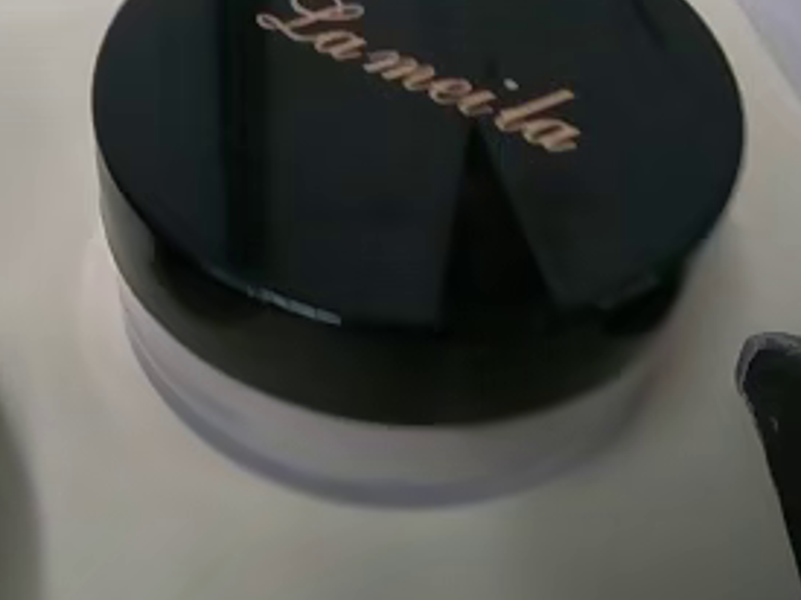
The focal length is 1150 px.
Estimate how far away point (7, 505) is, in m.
0.096
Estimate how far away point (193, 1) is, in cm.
9.5
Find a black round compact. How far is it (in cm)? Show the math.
Pixel: (417, 132)
Opposite edges: (103, 196), (729, 196)
Size in pixels = 729 - 103 = 626 px
Actual size: about 4.6 cm
Depth = focal length * actual size / size in pixels = 1150 * 4.6 / 626 = 8.5 cm
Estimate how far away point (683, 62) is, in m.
0.090
